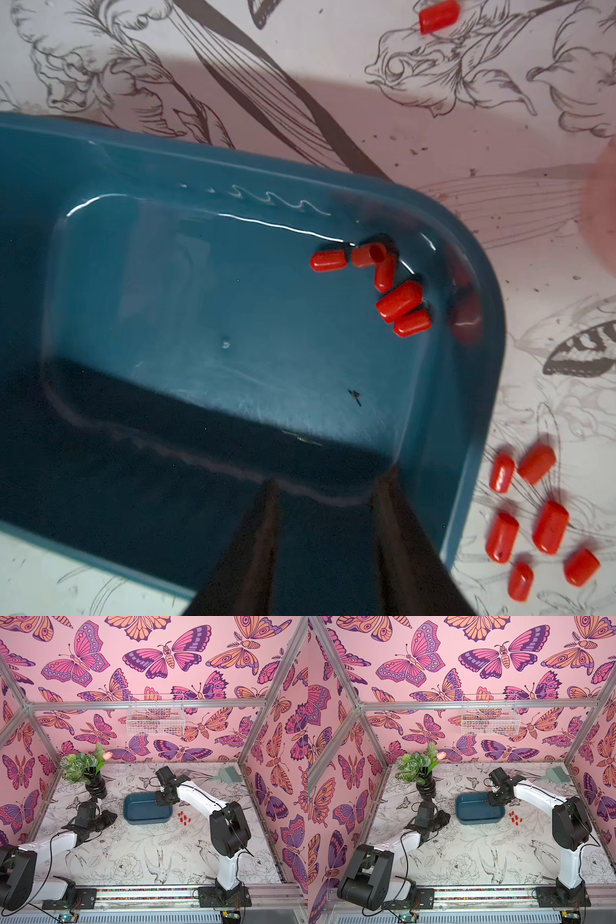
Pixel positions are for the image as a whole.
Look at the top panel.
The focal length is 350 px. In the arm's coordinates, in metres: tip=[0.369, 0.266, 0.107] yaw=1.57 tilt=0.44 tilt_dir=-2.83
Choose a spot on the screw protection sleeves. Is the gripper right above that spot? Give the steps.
Screw protection sleeves: pixel (399, 300)
Spot straight below the gripper: (353, 393)
Offset right in the picture: about 0.023 m
Offset up in the picture: about 0.047 m
Picture right, in the arm's axes = (cos(yaw), sin(yaw)) = (cos(1.57), sin(1.57)) = (0.001, 1.000)
Picture up, in the arm's axes = (-sin(yaw), cos(yaw)) = (-1.000, 0.001)
Move = offset right * picture right + offset up * picture up = 0.023 * (0.001, 1.000) + 0.047 * (-1.000, 0.001) = (-0.047, 0.023) m
Goal = tip + move = (0.369, 0.266) + (-0.047, 0.023) = (0.322, 0.289) m
Distance to move = sqrt((-0.047)^2 + 0.023^2) = 0.052 m
Lined up (within 0.02 m)? 0.052 >= 0.02, so no
